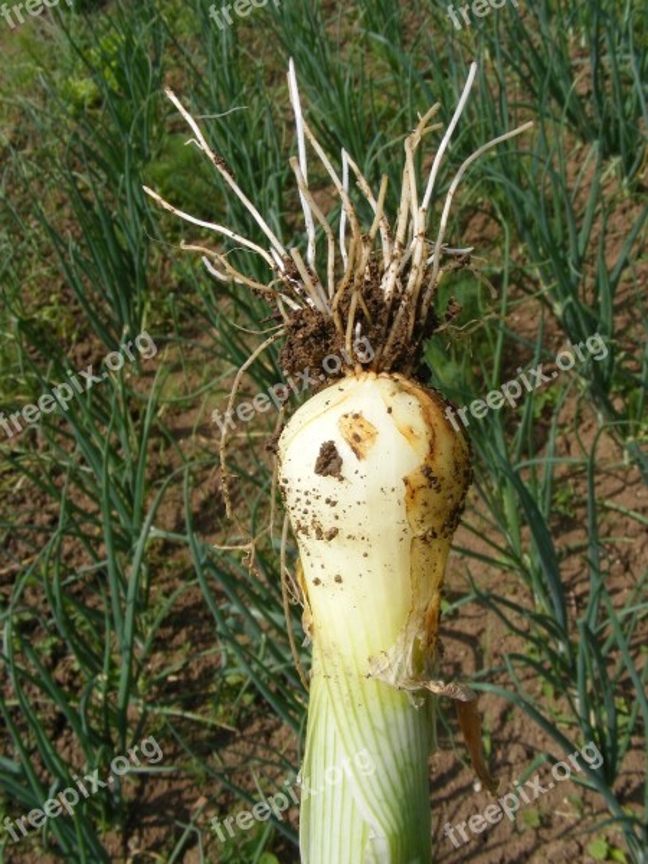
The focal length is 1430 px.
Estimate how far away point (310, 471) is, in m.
0.356
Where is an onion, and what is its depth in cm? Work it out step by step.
Pixel: (365, 494)
Edges: (290, 68), (382, 863)
Size in pixels = √((382 - 290)² + (863 - 68)²) = 800 px
Real size ≈ 20.0 cm
Depth = focal length × real size / size in pixels = 1430 × 20.0 / 800 = 35.8 cm
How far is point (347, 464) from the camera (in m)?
0.351
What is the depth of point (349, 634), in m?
0.358
